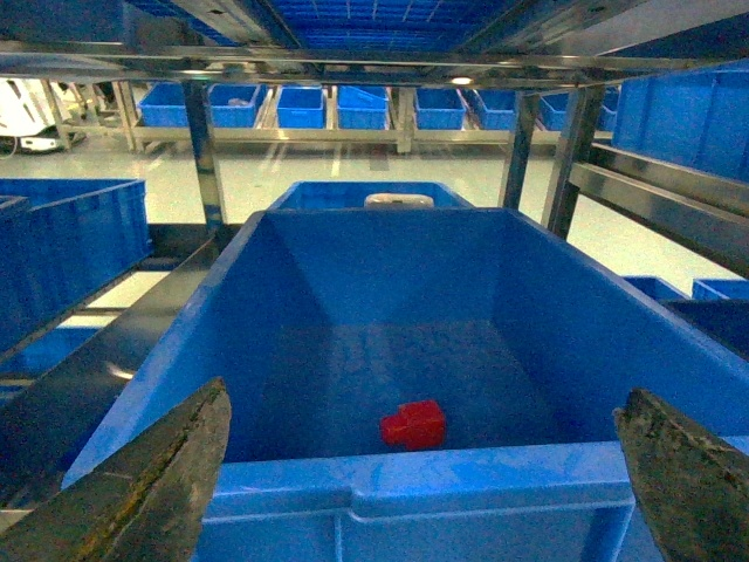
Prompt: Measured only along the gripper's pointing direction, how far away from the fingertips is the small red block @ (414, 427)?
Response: 23.3 centimeters

